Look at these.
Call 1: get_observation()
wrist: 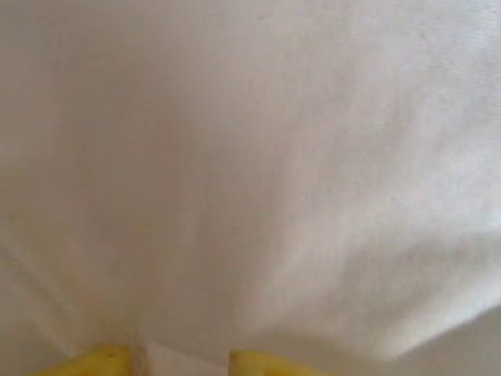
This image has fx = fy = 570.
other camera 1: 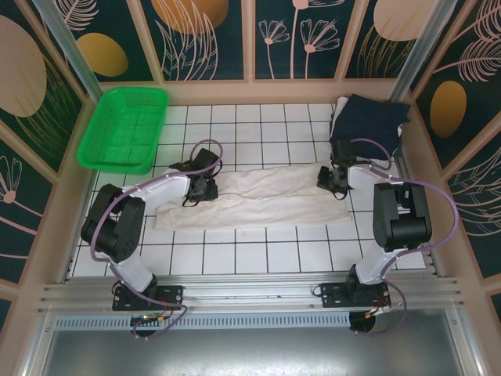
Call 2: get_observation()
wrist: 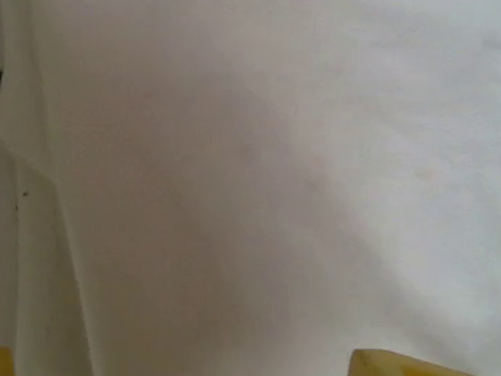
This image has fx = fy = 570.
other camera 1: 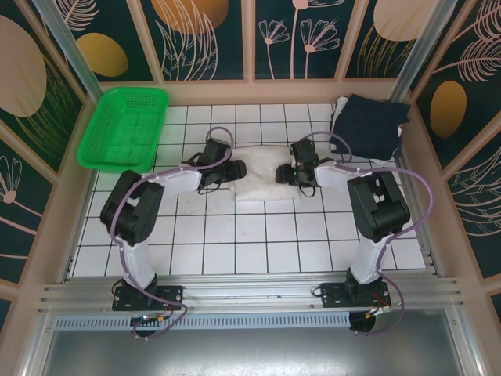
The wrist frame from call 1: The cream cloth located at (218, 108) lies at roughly 0.114 m from the camera.
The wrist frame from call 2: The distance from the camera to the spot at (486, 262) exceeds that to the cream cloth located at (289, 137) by 0.043 m.
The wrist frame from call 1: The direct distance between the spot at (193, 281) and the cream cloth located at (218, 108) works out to 0.036 m.
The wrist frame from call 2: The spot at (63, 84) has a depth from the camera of 0.128 m.
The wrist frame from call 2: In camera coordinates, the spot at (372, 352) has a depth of 0.091 m.
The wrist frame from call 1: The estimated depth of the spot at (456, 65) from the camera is 0.123 m.
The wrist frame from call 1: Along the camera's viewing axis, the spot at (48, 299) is 0.112 m out.
